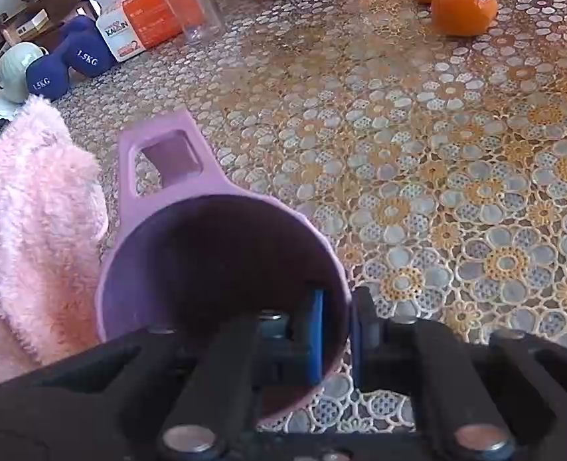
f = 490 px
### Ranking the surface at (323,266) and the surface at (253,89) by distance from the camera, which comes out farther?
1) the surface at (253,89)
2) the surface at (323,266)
1

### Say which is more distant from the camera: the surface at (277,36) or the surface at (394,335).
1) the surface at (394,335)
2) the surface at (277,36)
2

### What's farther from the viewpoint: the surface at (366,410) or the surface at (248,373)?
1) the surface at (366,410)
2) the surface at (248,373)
1

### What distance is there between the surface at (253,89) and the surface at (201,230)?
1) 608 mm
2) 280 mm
2

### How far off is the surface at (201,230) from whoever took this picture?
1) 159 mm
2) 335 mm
1

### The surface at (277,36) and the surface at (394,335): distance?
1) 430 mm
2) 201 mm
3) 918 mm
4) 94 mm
1

